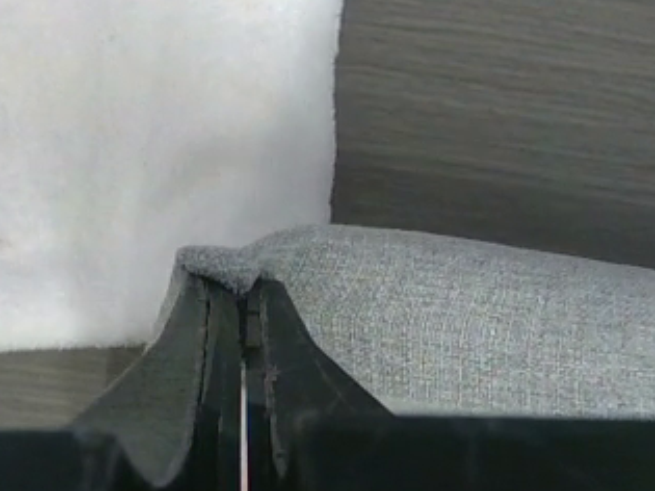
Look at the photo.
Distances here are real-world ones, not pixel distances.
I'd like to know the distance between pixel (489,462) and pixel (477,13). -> It comes to 290 millimeters.
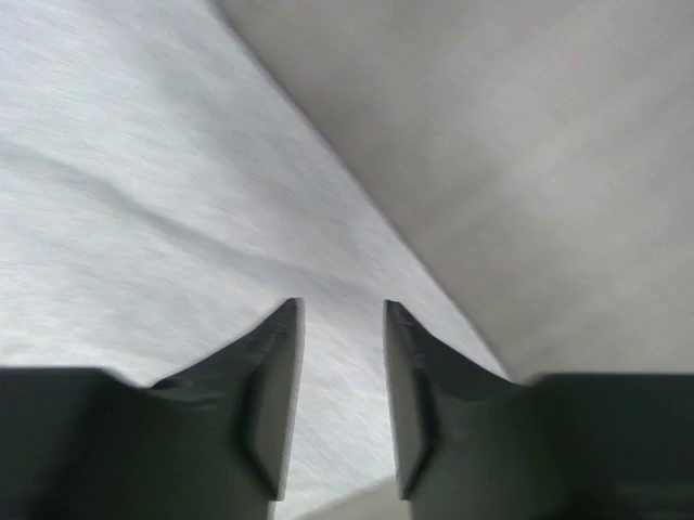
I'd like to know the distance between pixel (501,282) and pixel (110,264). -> It comes to 183 millimeters.
